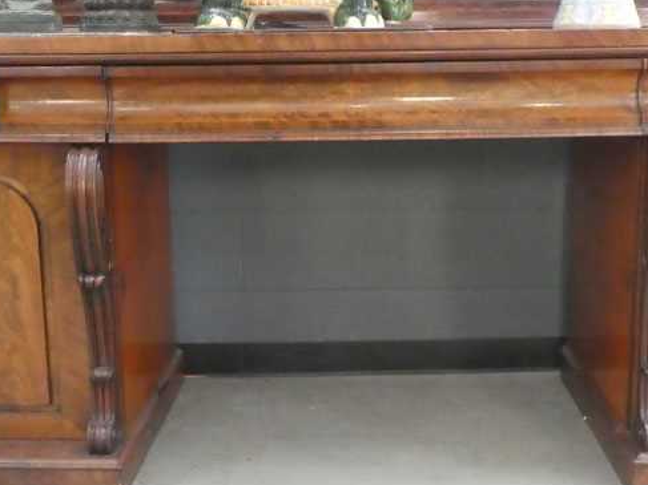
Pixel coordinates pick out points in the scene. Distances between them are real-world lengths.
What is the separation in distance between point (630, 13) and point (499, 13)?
0.53m

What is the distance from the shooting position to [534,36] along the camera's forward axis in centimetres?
172

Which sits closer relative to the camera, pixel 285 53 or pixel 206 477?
pixel 285 53

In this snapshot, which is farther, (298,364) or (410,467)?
(298,364)

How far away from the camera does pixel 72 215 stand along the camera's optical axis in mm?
1810

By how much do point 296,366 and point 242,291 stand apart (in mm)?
284

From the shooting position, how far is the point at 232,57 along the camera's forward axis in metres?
1.74

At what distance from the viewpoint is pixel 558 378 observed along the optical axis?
2639mm

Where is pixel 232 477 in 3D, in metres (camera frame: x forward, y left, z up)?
(2.10, 0.22, -0.55)

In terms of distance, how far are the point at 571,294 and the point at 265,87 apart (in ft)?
4.05

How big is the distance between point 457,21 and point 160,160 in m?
0.91

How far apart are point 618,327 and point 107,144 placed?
49.4 inches

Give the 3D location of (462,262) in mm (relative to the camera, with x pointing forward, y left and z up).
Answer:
(2629, -415, -58)

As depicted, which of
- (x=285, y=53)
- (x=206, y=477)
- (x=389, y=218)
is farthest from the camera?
(x=389, y=218)

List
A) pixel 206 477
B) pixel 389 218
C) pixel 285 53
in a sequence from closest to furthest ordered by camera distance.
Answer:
1. pixel 285 53
2. pixel 206 477
3. pixel 389 218

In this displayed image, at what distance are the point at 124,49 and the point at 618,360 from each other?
52.7 inches

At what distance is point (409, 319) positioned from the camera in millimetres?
2664

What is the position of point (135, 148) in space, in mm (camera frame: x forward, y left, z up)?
(2141, 461, 232)

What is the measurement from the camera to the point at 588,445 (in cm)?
221

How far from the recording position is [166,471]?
213 cm

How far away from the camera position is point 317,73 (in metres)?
1.76

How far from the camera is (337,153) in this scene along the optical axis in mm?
2558
